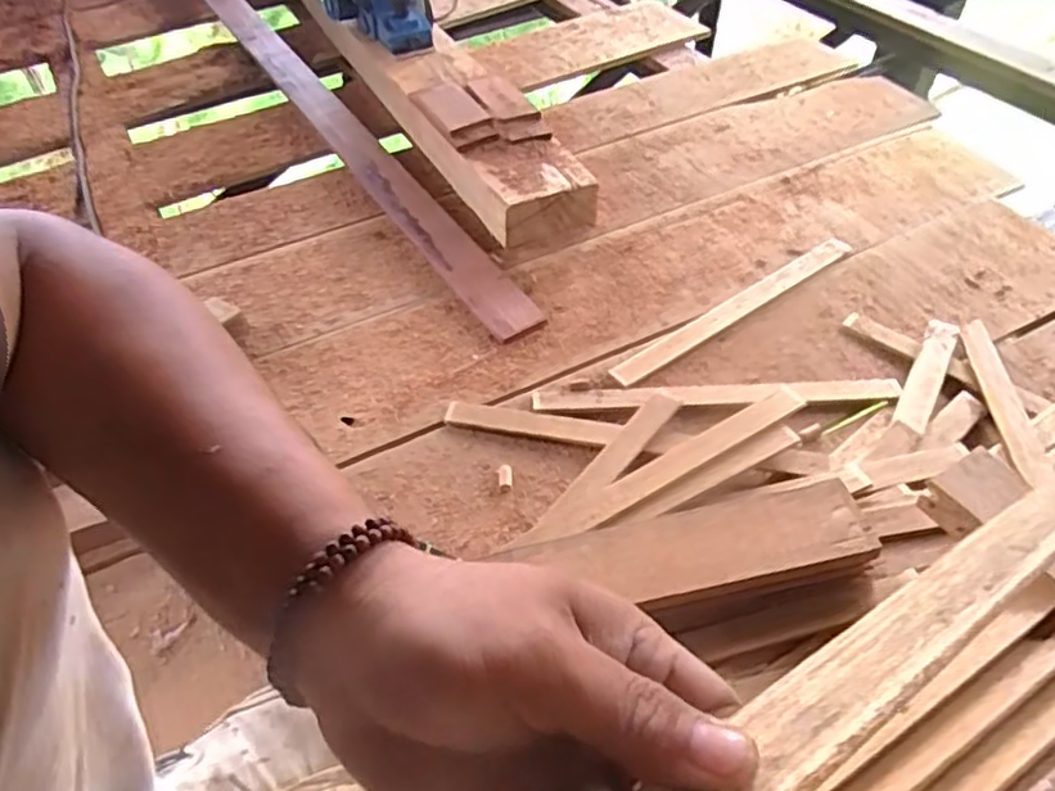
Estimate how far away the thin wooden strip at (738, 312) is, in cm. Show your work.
Edge pixels: (614, 382), (846, 243)
True size ~ 32.8 cm
Size in pixels = sqrt((846 - 614)**2 + (382 - 243)**2) = 270 px
Focal length ~ 760 px
Depth = focal length * true size / size in pixels = 760 * 32.8 / 270 = 92.3 cm
